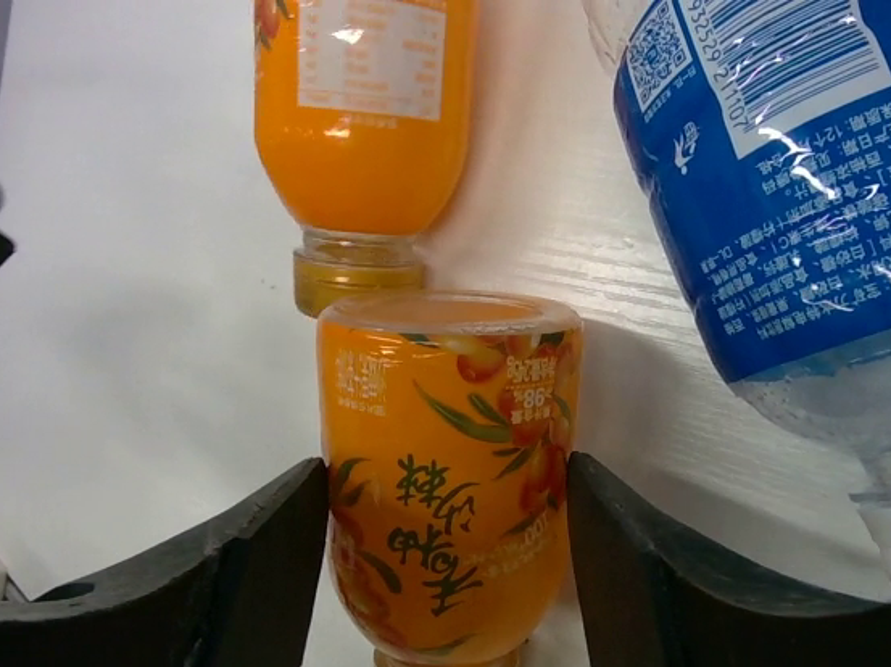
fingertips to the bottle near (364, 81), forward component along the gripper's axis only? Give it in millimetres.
79 millimetres
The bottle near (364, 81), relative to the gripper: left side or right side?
Left
